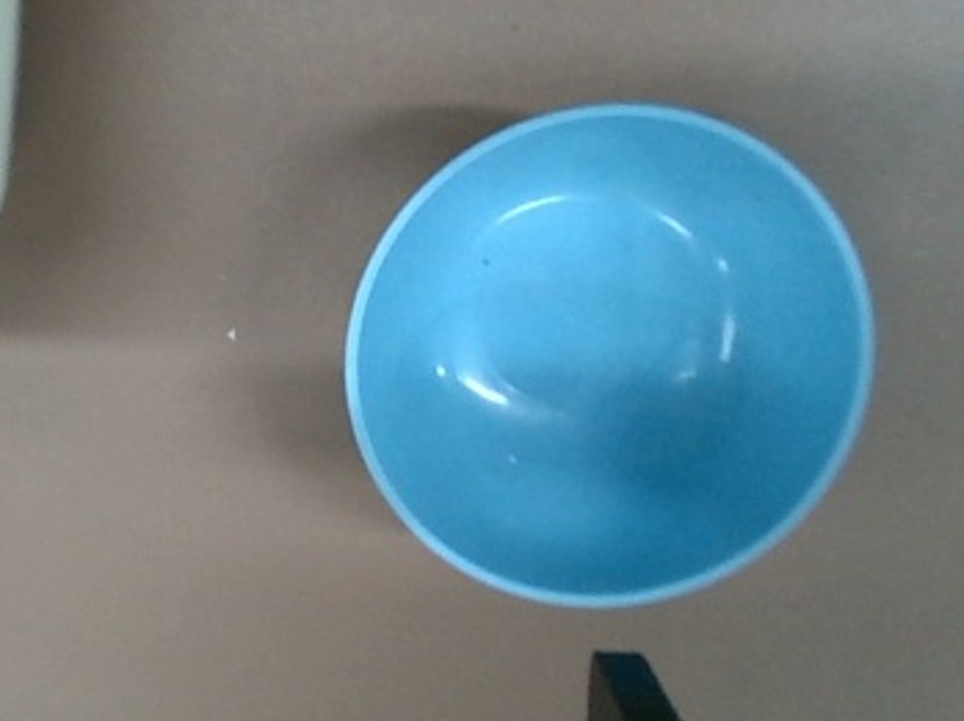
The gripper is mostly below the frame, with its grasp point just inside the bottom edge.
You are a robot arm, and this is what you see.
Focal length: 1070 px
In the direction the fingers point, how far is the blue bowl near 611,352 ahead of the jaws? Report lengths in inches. 6.4 inches or so.
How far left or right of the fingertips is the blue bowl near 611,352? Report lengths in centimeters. 9.2 centimeters to the right, roughly.
